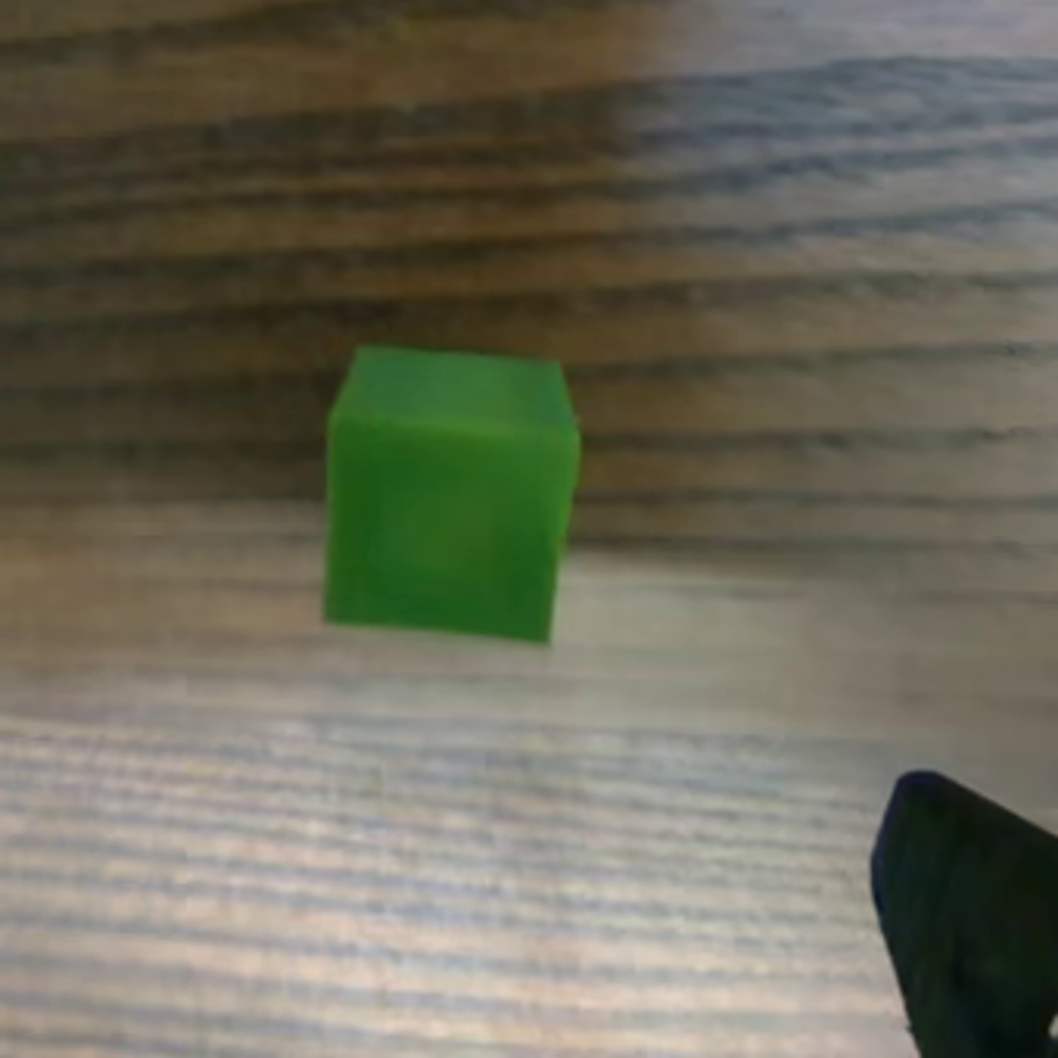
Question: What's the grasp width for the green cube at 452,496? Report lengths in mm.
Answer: Something like 25 mm.

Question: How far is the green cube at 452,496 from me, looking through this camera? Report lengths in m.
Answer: The green cube at 452,496 sits about 0.104 m away.

